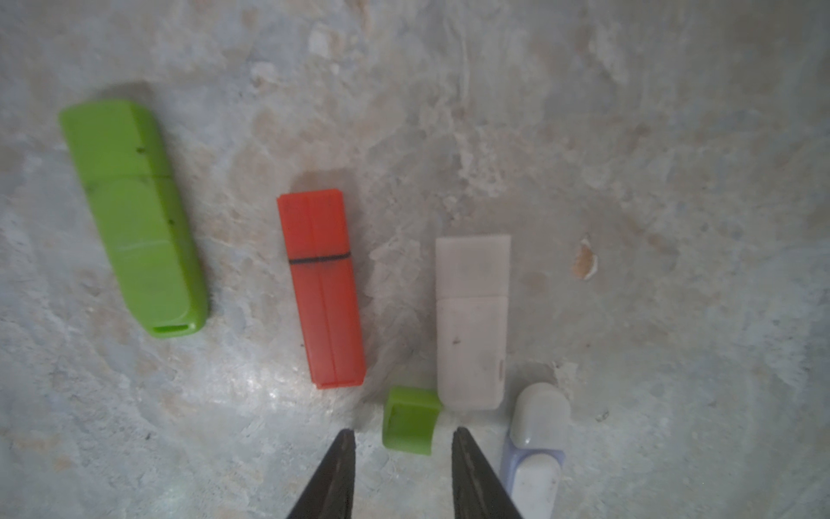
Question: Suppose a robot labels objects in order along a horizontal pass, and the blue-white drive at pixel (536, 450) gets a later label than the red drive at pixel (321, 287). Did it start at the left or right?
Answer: left

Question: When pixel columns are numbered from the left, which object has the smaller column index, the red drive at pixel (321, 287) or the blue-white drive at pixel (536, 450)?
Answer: the red drive

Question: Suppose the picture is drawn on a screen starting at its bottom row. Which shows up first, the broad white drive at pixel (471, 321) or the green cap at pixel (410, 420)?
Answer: the green cap

